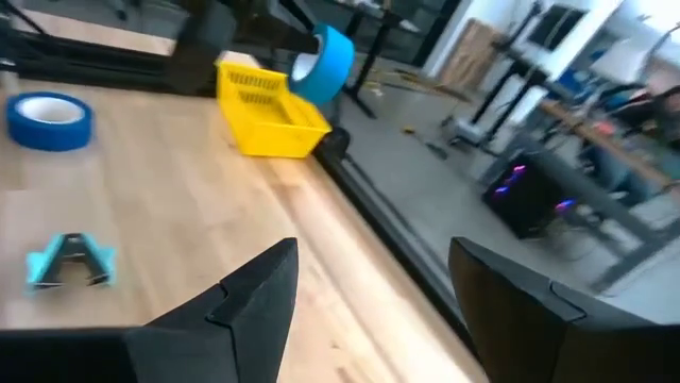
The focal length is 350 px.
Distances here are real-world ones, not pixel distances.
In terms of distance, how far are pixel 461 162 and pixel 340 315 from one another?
317.8 cm

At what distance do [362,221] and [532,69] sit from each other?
323.1 cm

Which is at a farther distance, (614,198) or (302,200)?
(614,198)

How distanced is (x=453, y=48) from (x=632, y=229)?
3982mm

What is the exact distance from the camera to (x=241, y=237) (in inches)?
12.87

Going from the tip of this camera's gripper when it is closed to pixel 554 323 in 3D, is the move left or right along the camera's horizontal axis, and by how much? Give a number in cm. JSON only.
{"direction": "right", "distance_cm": 2.6}

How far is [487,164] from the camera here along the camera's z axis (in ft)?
11.07

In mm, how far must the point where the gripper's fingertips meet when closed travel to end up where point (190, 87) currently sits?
178

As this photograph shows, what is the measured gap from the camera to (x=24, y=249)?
0.773ft

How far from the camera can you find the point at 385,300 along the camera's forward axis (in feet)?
1.13

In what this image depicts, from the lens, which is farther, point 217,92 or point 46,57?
point 217,92

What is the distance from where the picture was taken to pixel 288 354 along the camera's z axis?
0.26m

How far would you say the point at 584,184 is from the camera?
7.867 feet

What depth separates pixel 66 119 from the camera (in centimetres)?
32.3

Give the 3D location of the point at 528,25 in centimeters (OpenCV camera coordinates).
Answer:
(163.4, -150.4, 309.0)

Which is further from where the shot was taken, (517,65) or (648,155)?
(517,65)

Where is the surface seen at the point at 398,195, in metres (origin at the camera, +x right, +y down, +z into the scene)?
(0.342, 0.025, 2.306)

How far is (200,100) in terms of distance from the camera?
481 mm

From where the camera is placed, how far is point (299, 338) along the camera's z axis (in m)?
0.27

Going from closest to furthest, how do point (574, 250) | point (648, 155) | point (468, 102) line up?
point (648, 155), point (574, 250), point (468, 102)

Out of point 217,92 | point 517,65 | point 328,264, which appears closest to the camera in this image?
point 328,264

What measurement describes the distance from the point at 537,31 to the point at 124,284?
366.7 centimetres

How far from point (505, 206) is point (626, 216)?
785 mm

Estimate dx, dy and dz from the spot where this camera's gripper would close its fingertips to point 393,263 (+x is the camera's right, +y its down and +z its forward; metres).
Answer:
(0.042, 0.063, 0.284)

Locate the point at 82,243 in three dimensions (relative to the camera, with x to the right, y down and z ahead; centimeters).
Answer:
(-18.8, 3.6, 24.1)

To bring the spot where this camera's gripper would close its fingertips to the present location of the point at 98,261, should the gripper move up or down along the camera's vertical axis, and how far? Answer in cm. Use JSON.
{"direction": "down", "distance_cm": 2.9}

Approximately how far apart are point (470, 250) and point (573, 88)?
3.23 metres
